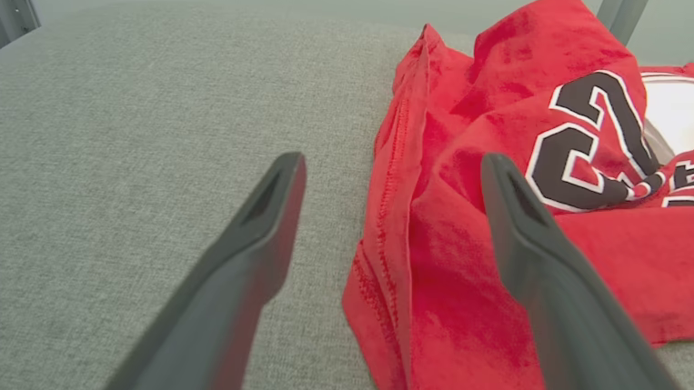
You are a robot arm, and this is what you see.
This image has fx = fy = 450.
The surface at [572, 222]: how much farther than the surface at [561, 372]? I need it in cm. ~12.9 cm.
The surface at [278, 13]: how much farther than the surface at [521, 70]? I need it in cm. ~16.0 cm.
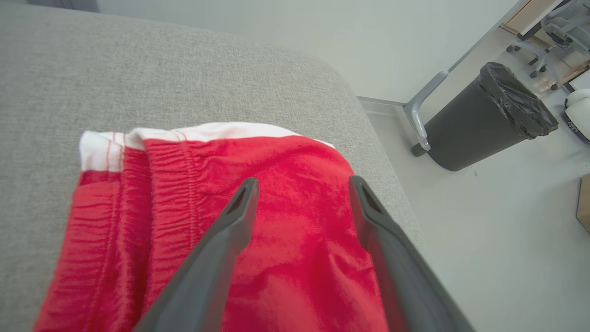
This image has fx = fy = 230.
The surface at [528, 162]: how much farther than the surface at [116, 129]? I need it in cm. ~107.5 cm.
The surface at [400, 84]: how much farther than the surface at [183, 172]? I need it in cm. ~68.9 cm.
